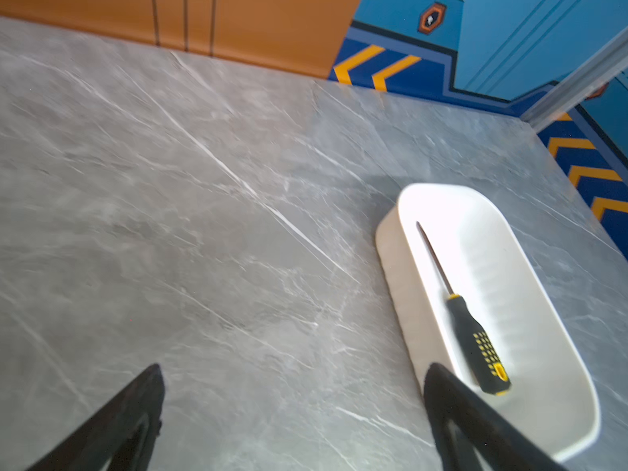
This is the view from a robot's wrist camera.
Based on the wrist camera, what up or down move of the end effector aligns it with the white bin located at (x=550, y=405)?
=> down 19.1 centimeters
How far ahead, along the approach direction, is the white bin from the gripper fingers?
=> 10.7 centimeters
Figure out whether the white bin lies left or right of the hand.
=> right
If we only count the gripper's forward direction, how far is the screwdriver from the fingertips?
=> 12.6 centimeters
